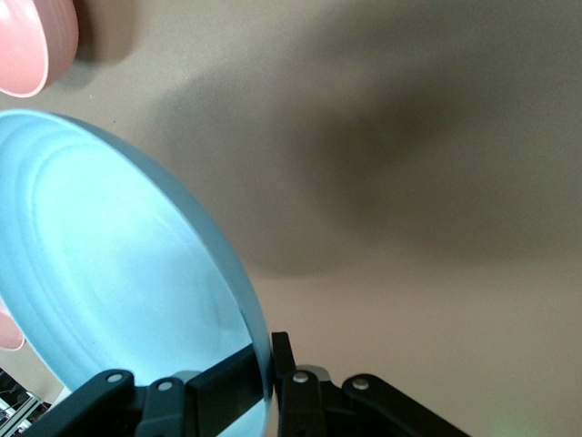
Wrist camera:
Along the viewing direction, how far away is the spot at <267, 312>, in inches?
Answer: 17.0 in.
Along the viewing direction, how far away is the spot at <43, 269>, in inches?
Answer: 8.1 in.
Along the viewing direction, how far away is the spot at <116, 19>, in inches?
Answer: 11.3 in.
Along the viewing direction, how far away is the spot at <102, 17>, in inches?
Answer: 11.5 in.
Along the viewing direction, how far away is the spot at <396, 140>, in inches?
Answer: 9.9 in.
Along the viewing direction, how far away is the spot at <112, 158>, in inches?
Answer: 5.9 in.
